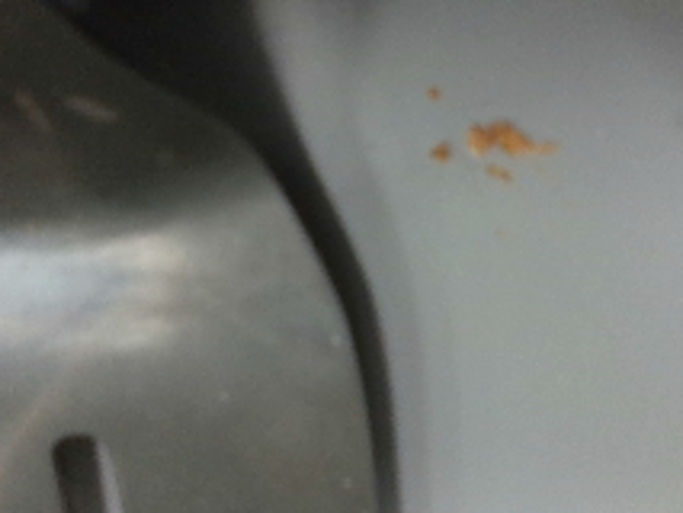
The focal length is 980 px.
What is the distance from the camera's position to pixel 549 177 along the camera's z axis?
0.07m

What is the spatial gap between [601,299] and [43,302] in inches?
1.64

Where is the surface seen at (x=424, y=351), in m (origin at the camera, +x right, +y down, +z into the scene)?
(0.006, 0.007, 0.076)

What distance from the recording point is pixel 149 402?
0.08 m

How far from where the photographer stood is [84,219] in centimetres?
7.3

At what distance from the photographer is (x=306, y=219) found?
2.88 inches

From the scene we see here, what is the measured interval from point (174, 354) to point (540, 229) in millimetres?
29

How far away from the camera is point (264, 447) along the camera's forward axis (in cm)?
7.8

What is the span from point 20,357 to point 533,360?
3.9 cm

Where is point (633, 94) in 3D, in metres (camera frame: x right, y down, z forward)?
(0.021, -0.012, 0.069)

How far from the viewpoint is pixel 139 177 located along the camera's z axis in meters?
0.07

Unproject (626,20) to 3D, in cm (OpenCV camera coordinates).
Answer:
(2.0, -1.6, 6.8)

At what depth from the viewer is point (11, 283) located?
0.07m

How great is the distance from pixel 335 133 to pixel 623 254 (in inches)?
0.92

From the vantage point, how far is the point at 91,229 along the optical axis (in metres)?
0.07

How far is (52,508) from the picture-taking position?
3.16 inches

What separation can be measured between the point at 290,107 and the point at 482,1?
0.051 feet

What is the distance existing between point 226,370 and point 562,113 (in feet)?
0.10
